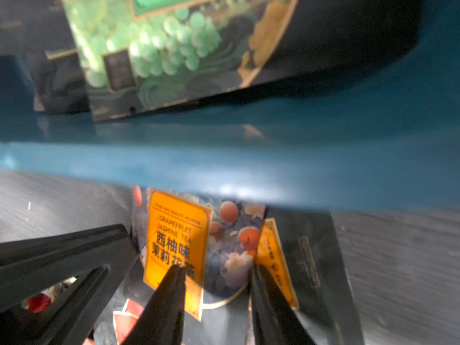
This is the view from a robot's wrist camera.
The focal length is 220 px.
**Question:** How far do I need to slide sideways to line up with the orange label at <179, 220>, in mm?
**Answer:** left: 20 mm

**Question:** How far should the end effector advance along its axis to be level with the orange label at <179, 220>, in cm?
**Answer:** 1.0 cm

